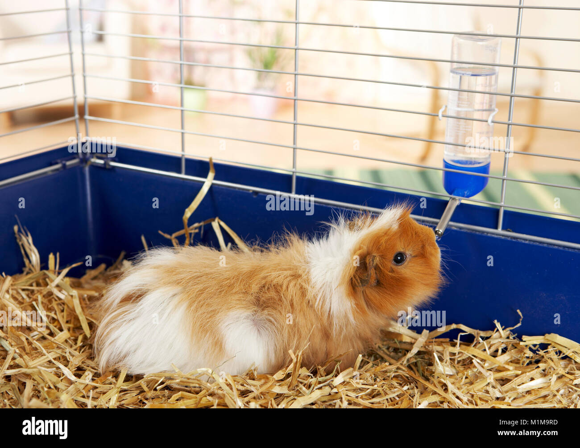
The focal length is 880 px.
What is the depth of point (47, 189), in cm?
81.4
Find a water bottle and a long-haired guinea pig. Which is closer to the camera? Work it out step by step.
Water bottle: at (470, 109), depth: about 72.6 cm
Long-haired guinea pig: at (269, 299), depth: about 63.8 cm
Comparison: 63.8 < 72.6
Answer: long-haired guinea pig
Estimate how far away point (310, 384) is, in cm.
64.9
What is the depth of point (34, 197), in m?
0.80
